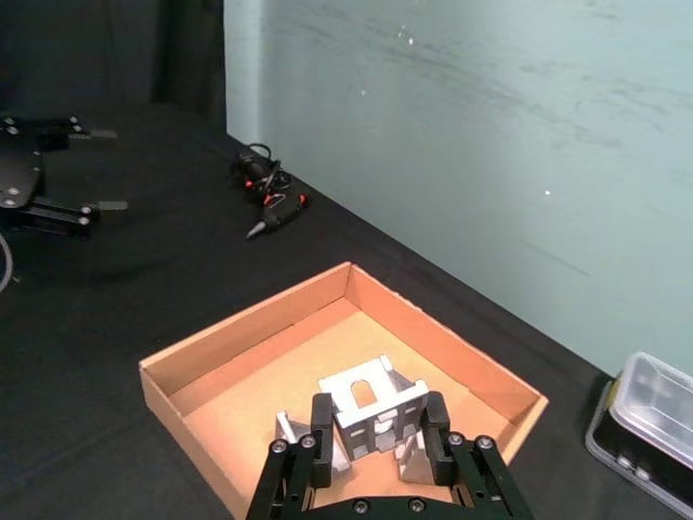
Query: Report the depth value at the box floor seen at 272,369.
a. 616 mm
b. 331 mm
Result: b.
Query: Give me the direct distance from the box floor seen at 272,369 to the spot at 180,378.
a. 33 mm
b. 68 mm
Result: b.
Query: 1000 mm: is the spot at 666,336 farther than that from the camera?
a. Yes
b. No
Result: b.
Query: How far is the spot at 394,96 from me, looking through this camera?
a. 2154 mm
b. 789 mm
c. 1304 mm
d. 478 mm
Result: b.
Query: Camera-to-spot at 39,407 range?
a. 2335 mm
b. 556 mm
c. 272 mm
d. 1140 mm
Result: c.
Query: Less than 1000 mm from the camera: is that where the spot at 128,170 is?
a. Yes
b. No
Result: a.
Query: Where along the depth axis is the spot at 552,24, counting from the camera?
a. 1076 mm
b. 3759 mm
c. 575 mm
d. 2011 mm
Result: c.
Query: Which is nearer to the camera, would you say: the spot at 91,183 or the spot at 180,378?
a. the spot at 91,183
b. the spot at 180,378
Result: b.
